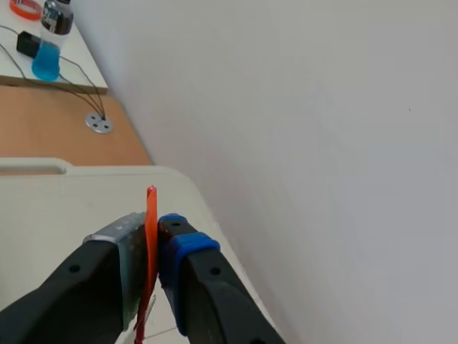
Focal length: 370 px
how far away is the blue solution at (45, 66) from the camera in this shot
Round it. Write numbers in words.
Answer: Ninety-three centimetres
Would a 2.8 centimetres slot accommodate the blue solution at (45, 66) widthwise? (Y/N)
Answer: N
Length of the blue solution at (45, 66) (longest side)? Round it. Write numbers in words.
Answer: Nine centimetres
